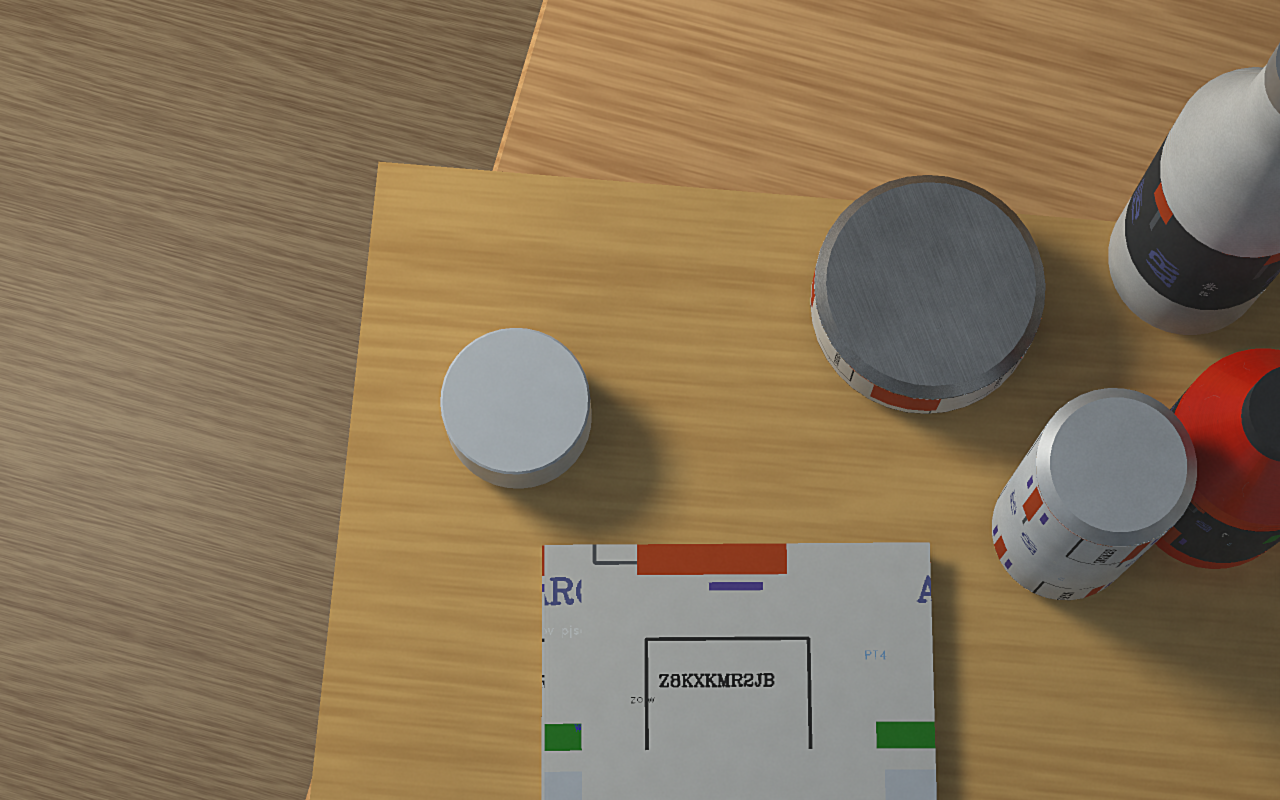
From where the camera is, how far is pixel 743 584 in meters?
1.074

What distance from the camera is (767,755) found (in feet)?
3.482

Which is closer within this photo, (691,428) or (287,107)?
(691,428)

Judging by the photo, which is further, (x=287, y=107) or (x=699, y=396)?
(x=287, y=107)

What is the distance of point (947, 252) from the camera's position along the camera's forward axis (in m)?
1.074

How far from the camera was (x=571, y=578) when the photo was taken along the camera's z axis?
107.5 cm

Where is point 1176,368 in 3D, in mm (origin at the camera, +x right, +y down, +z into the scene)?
(202, -12, 1100)

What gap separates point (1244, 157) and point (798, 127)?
22.8cm

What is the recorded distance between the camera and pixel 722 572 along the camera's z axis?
1075mm

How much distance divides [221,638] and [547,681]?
31.95 inches

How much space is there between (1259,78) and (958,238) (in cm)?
18.5

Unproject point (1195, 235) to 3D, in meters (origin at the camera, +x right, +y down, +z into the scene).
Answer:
(0.188, -0.056, 0.990)

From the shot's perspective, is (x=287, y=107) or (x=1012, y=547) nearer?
(x=1012, y=547)

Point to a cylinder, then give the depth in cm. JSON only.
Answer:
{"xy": [516, 407], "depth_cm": 106.7}

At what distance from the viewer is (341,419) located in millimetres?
1873

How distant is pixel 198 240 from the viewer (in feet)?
6.226

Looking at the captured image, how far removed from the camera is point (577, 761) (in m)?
1.061

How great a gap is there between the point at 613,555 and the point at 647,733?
0.067 metres
